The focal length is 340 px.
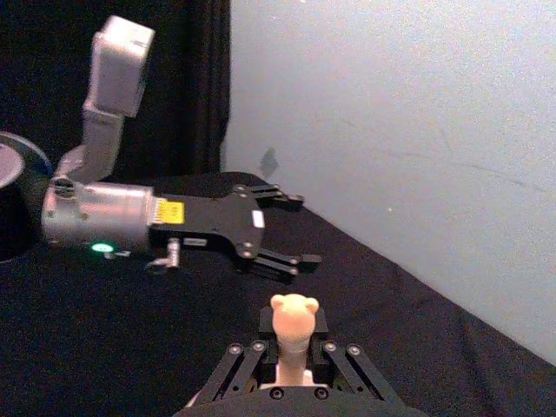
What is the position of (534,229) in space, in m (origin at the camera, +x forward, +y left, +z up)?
(0.375, -0.286, -0.023)

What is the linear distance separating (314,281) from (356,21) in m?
0.40

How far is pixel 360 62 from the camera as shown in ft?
1.75

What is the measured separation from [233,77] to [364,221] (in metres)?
0.51

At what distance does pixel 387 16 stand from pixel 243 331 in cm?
46.3

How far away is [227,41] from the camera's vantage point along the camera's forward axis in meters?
0.83

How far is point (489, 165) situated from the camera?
1.323 ft

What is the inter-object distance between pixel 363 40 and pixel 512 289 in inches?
15.82

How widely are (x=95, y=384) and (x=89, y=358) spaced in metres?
0.03

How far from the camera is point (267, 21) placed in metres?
0.71

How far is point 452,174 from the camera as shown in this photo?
0.44 m

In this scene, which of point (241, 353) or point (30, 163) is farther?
point (30, 163)

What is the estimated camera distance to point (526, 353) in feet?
1.25

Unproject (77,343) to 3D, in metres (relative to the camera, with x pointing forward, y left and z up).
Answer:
(0.317, 0.185, -0.126)

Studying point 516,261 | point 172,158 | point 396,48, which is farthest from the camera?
point 172,158

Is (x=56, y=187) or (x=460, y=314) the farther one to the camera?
(x=460, y=314)

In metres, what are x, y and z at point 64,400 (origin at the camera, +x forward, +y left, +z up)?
(0.267, 0.166, -0.152)

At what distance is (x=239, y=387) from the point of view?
110mm

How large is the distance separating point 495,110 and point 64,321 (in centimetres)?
51.8

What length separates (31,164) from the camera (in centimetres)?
26.4

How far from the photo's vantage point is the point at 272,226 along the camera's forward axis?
595 mm

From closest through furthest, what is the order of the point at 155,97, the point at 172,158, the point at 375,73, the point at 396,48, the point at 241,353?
the point at 241,353 → the point at 396,48 → the point at 375,73 → the point at 155,97 → the point at 172,158

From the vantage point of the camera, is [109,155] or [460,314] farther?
[460,314]
